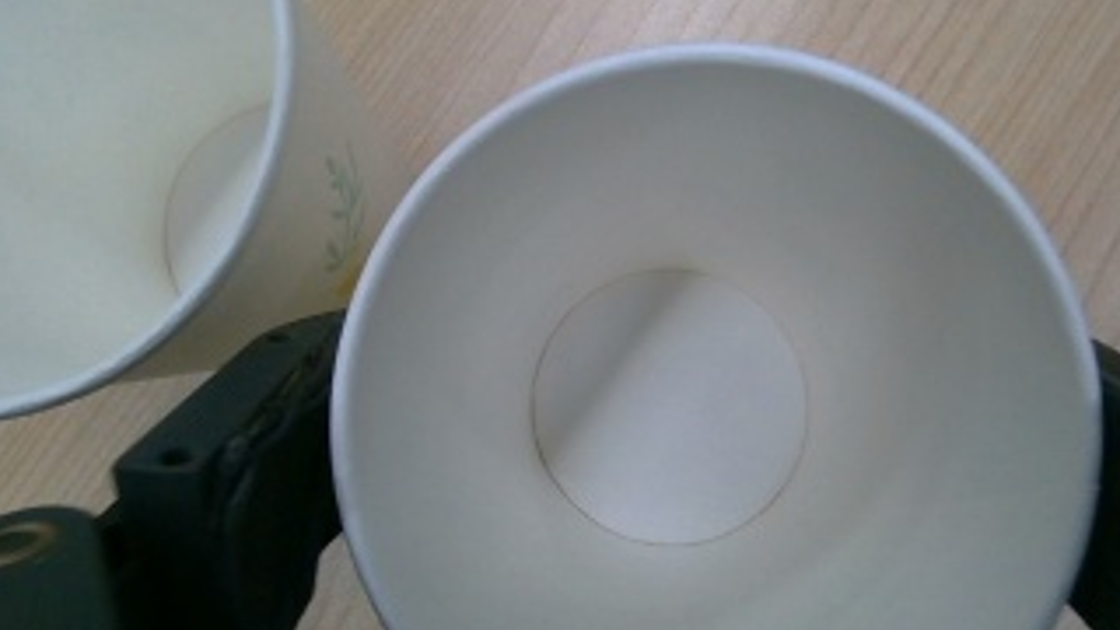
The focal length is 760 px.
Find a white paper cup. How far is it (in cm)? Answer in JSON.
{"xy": [715, 390], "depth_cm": 14.2}
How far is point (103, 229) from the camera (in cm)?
14.0
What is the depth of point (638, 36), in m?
0.16
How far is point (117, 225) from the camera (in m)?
0.14
